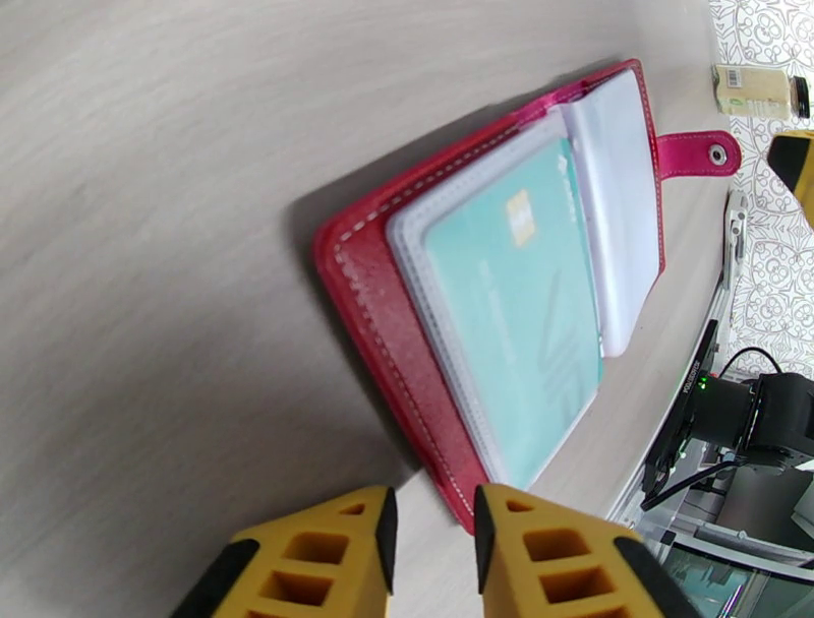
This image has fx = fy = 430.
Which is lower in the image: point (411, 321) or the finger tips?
the finger tips
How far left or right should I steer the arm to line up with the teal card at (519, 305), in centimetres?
right 2.0
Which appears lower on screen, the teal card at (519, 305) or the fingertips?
the fingertips
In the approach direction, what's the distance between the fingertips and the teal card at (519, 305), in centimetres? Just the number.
2.6
